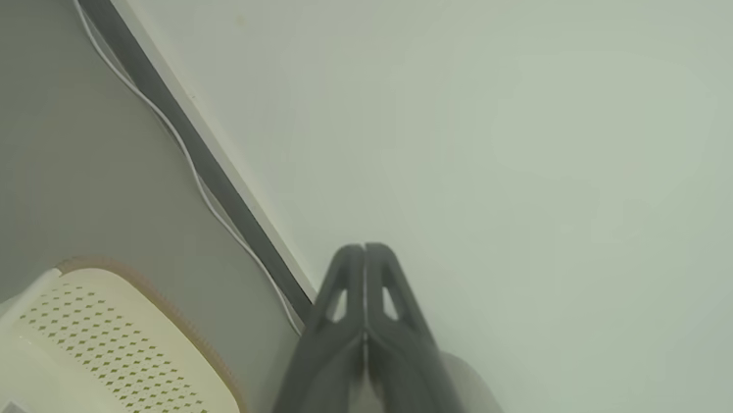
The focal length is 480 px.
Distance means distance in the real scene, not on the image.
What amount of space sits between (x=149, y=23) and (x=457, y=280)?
658 mm

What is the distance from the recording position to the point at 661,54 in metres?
0.614

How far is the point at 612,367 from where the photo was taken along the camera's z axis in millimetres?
909

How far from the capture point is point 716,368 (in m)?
0.856

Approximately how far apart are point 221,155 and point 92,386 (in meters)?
0.410

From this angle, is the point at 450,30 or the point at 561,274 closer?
the point at 450,30

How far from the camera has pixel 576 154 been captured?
707 millimetres

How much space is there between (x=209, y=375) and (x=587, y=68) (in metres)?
0.613

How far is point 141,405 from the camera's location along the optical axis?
53.9 centimetres

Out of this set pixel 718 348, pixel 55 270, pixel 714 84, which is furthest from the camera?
pixel 718 348

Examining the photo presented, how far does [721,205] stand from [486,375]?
0.541 meters

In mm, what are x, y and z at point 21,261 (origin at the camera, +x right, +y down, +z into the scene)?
(-373, 59, 510)

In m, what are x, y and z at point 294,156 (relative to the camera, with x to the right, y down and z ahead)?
(-0.116, -0.083, 0.797)

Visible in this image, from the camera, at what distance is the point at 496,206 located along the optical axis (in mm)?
778

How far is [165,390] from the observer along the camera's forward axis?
0.528 m

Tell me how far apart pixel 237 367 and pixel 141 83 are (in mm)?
476

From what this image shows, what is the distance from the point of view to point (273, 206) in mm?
860

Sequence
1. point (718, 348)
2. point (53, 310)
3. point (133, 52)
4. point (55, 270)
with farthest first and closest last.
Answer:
point (718, 348)
point (133, 52)
point (53, 310)
point (55, 270)

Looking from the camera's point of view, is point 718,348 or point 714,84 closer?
point 714,84

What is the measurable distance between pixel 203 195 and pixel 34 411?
43.0 centimetres

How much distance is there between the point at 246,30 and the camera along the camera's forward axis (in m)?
0.701

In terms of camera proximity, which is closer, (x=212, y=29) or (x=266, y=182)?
(x=212, y=29)

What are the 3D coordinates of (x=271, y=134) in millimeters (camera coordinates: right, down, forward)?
(-151, -116, 783)
